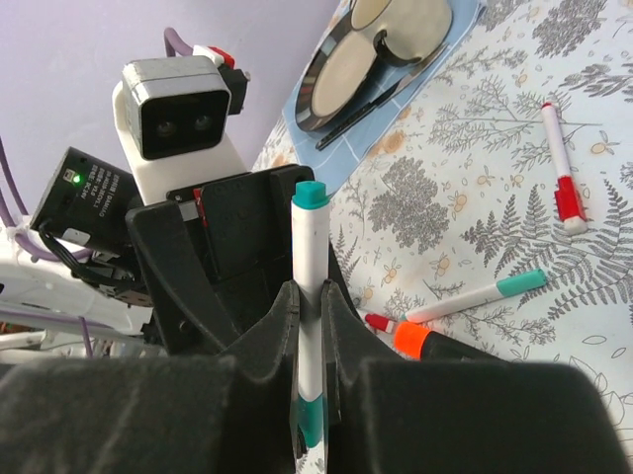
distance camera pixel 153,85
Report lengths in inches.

The depth is 6.5 in.

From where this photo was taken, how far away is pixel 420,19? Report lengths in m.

I'd say 0.418 m.

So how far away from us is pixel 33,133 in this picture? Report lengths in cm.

Roughly 70.2 cm from the viewpoint.

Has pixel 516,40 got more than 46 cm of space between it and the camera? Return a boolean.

False

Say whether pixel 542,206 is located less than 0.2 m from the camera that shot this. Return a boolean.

False

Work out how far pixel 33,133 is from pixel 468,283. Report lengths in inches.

~30.9 in

